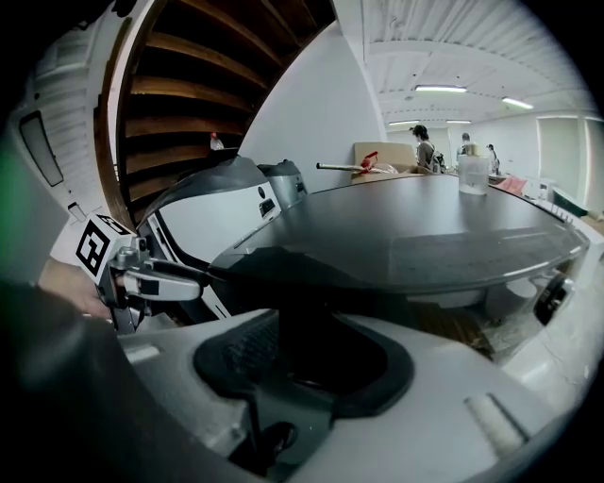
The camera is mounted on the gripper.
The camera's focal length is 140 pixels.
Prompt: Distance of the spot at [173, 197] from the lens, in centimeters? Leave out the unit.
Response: 35.4

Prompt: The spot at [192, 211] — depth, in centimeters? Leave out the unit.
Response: 37.1

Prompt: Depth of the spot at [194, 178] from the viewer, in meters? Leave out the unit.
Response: 0.373

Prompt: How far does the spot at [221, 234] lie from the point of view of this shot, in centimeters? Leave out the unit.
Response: 41.5

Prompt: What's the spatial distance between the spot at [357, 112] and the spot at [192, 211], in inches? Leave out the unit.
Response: 62.3

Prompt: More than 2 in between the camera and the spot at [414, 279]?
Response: Yep.

